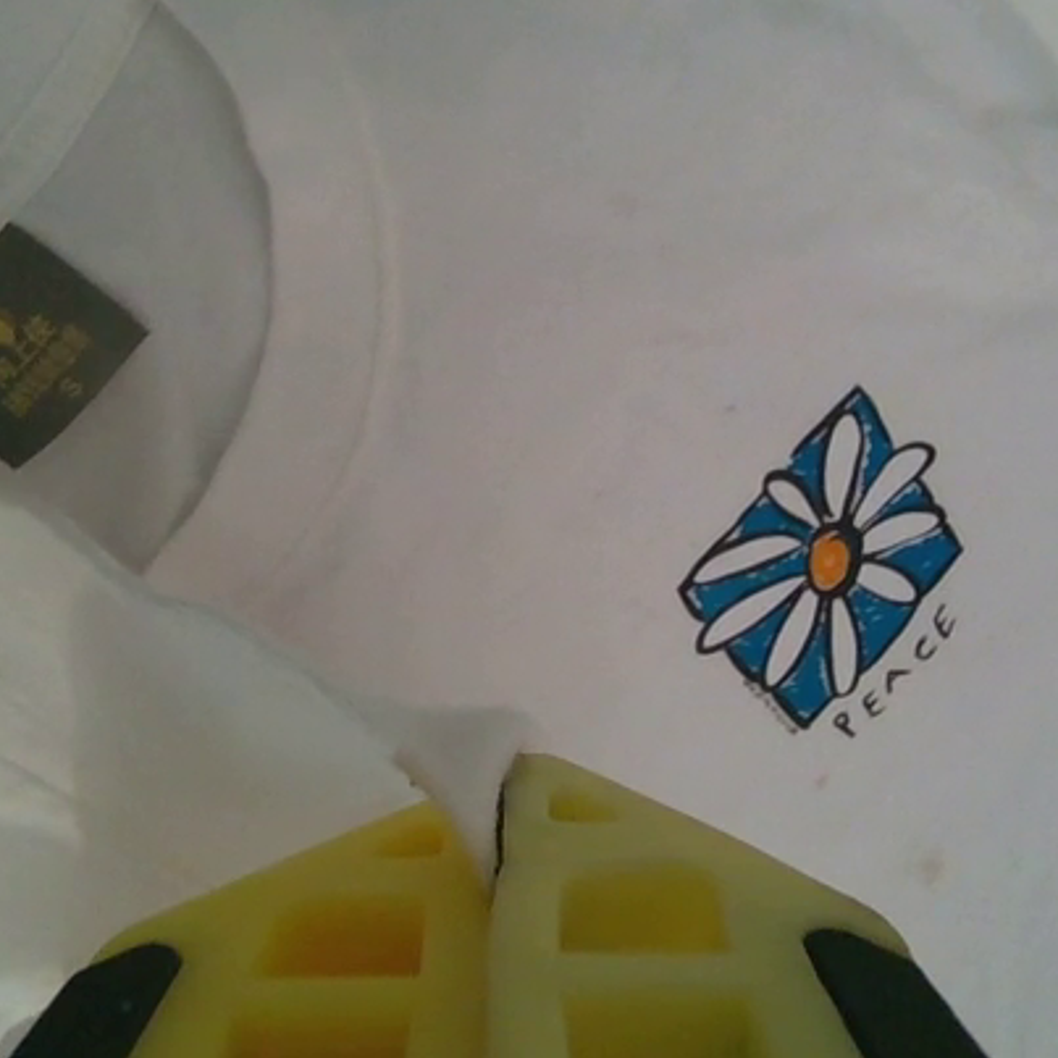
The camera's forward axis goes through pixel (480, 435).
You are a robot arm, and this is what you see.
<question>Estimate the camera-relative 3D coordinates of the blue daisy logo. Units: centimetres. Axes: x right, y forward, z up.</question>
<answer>9.5, 29.0, -4.0</answer>
